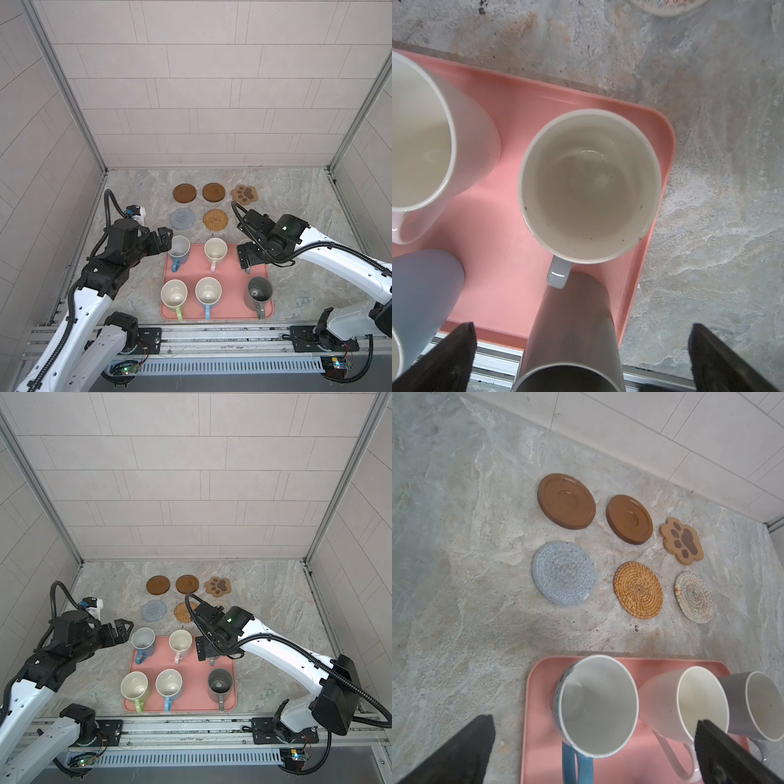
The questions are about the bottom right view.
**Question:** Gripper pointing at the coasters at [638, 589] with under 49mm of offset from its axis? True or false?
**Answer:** false

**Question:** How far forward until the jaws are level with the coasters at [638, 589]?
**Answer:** 314mm

